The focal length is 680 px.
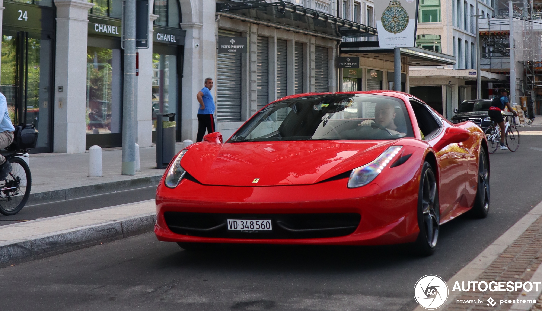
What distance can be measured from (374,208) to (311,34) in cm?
2567

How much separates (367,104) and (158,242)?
2155 millimetres

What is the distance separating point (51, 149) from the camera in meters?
17.0

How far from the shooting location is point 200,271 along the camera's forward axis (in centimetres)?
464

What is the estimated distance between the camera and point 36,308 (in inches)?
152

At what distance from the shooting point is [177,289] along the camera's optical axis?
416cm

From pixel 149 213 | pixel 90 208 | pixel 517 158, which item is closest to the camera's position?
pixel 149 213

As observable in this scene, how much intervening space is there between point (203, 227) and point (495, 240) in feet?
7.96

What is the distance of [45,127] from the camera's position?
16859 mm

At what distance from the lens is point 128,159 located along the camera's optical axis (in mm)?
11703

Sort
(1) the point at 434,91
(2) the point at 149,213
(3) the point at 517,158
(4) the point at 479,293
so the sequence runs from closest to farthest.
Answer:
(4) the point at 479,293
(2) the point at 149,213
(3) the point at 517,158
(1) the point at 434,91

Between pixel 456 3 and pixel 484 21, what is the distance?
9.30 meters

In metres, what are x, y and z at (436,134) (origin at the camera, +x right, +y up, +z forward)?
(1.39, 0.18, 5.68)

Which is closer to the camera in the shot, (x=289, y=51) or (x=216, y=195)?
(x=216, y=195)

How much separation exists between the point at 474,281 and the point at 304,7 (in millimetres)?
24215

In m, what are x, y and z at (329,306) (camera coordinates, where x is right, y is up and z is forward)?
(0.32, -0.82, 3.69)

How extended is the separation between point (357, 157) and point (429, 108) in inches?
75.5

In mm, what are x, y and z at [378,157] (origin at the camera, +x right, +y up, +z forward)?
(734, -12, 4613)

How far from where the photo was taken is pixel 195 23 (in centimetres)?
2209

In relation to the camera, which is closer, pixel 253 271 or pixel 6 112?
pixel 253 271

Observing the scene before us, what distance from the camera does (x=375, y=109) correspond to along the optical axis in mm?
5578

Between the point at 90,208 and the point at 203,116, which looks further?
the point at 203,116

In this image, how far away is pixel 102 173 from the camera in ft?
39.0
